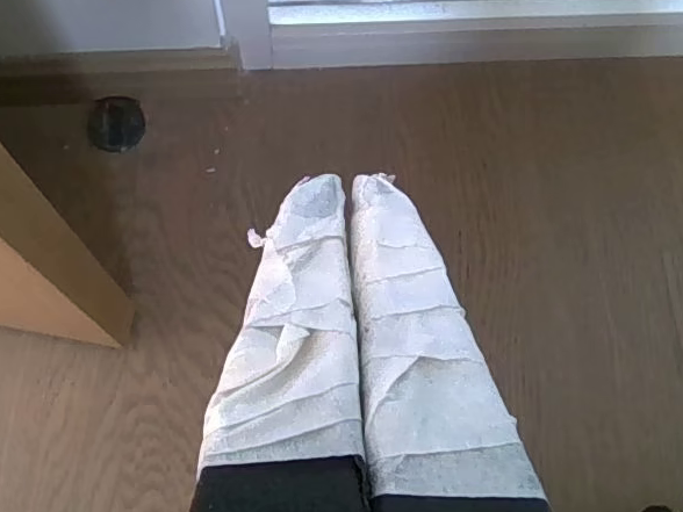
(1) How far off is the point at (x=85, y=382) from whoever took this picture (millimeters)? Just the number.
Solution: 711
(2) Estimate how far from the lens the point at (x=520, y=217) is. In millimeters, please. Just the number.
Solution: 798
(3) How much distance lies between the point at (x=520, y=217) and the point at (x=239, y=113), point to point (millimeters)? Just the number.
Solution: 316
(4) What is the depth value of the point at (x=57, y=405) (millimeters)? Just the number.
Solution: 703
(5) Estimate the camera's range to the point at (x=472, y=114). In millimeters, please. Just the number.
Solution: 833
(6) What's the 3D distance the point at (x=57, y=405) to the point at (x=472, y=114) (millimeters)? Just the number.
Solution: 522
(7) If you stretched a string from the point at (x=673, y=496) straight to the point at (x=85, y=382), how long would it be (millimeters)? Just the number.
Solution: 550
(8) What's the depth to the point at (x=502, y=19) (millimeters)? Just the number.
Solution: 797
